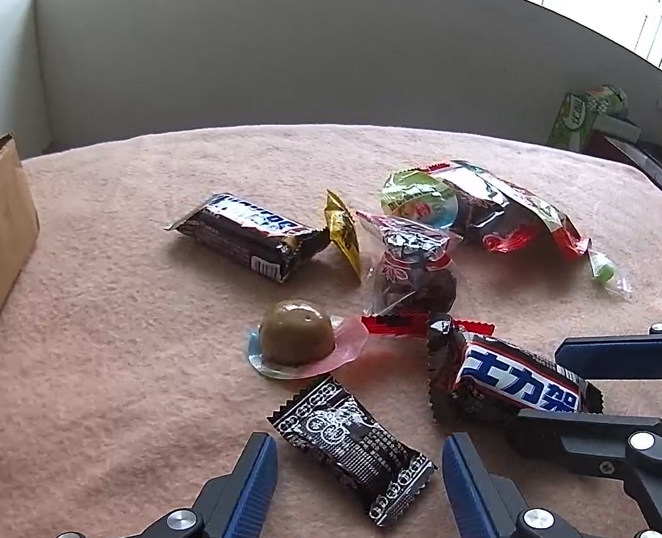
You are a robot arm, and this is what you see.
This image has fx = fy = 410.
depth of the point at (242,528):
7.4 centimetres
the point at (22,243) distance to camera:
17.1 centimetres
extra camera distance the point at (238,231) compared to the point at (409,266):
2.6 centimetres
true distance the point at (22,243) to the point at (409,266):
19.8 centimetres
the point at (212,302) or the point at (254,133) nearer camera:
the point at (212,302)
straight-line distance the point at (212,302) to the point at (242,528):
10.7 centimetres
